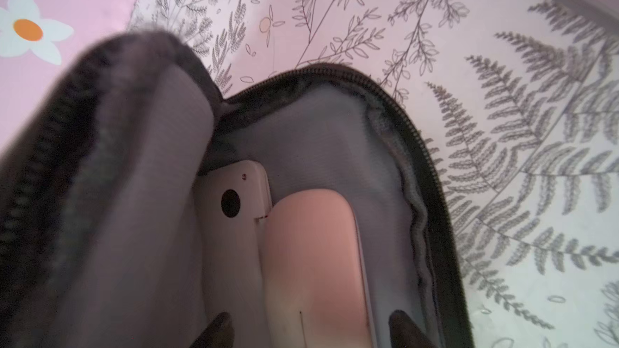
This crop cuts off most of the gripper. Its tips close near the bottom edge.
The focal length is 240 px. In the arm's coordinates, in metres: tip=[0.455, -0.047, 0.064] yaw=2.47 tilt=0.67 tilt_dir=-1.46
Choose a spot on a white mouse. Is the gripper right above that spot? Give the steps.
White mouse: pixel (312, 260)
Going straight down, the gripper lands at: (327, 314)
Gap right in the picture ≈ -0.008 m
Gap up in the picture ≈ 0.022 m
Picture right, in the arm's axes = (cos(yaw), sin(yaw)) = (cos(2.47), sin(2.47)) = (-0.783, 0.622)
Picture up, in the arm's axes = (-sin(yaw), cos(yaw)) = (-0.622, -0.783)
Move = gap right × picture right + gap up × picture up = -0.008 × (-0.783, 0.622) + 0.022 × (-0.622, -0.783) = (-0.007, -0.022) m
Goal = tip + move = (0.455, -0.047) + (-0.007, -0.022) = (0.448, -0.069) m
Distance to move = √((-0.007)² + (-0.022)²) = 0.023 m
Lined up (within 0.02 m)? 0.023 ≥ 0.02, so no
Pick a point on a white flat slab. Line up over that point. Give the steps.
White flat slab: pixel (231, 223)
Going straight down, the gripper lands at: (327, 314)
Gap right in the picture ≈ -0.064 m
Gap up in the picture ≈ 0.034 m
Picture right, in the arm's axes = (cos(yaw), sin(yaw)) = (cos(2.47), sin(2.47)) = (-0.783, 0.622)
Picture up, in the arm's axes = (-sin(yaw), cos(yaw)) = (-0.622, -0.783)
Move = gap right × picture right + gap up × picture up = -0.064 × (-0.783, 0.622) + 0.034 × (-0.622, -0.783) = (0.029, -0.066) m
Goal = tip + move = (0.455, -0.047) + (0.029, -0.066) = (0.484, -0.113) m
Distance to move = √(0.029² + (-0.066)²) = 0.072 m
Already lined up (within 0.02 m)? 0.072 ≥ 0.02, so no
